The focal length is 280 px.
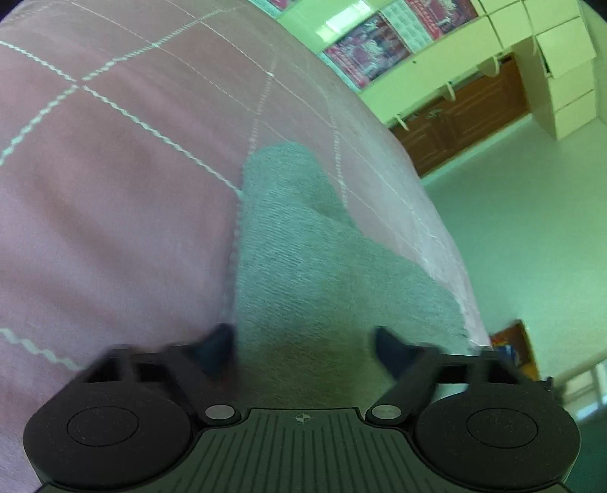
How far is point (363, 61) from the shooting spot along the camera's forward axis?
1.45 meters

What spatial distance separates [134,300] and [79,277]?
0.091 feet

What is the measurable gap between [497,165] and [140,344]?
3126 mm

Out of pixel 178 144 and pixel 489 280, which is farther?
pixel 489 280

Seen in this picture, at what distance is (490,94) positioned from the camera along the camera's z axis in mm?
1868

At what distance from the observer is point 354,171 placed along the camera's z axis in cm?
44.0

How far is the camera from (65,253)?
90 mm

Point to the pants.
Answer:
(303, 273)

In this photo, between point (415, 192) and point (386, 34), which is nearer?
point (415, 192)

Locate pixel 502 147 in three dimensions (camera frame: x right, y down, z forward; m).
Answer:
(2.061, -1.190, 2.256)

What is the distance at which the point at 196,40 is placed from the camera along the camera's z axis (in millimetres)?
260

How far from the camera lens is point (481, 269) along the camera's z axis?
2156mm

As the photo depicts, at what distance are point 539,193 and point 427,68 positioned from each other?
1.52 metres

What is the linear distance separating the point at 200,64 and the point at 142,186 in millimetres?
205

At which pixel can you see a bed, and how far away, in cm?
(95, 208), 11.0 cm

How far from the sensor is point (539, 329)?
1626mm

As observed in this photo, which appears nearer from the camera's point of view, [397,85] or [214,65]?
[214,65]

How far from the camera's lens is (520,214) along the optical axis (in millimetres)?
1991

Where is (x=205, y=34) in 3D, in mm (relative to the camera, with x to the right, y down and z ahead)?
(-134, -313, 283)
